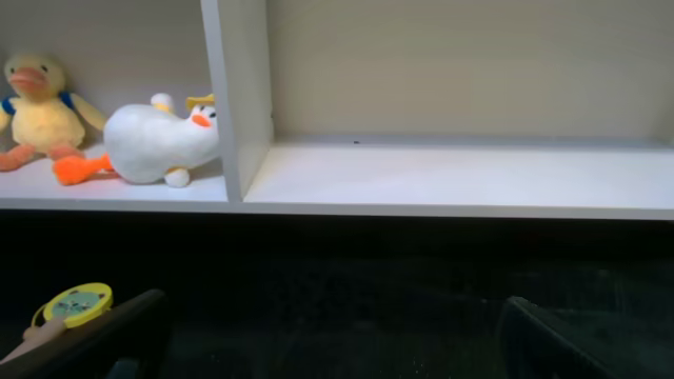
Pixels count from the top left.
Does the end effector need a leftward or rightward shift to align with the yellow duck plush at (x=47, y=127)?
Left

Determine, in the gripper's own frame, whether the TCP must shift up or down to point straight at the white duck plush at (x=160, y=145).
Down

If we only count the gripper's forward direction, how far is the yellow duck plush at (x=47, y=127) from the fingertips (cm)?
27.0 cm

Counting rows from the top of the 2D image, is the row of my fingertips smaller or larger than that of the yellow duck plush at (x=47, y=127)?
Larger

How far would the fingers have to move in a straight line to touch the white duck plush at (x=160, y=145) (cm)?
26.2 cm

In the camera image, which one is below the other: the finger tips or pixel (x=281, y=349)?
Pixel (x=281, y=349)

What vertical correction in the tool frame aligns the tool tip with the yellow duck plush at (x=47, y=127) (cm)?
Down by 3.7 cm

